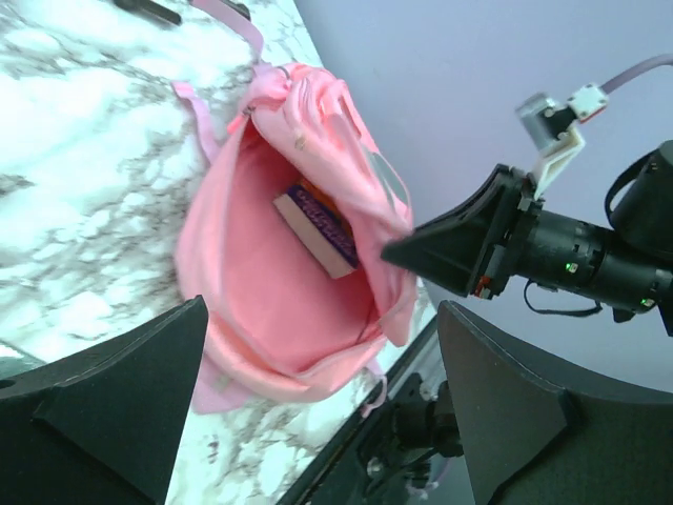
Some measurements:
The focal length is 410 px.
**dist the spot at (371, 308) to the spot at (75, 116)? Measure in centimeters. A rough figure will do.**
39

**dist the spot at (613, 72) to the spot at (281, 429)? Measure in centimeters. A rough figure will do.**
66

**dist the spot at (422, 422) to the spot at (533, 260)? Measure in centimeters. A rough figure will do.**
34

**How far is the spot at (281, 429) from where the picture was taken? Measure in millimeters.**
460

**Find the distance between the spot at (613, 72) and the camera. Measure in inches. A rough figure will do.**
23

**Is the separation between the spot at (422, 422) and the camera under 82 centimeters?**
Yes

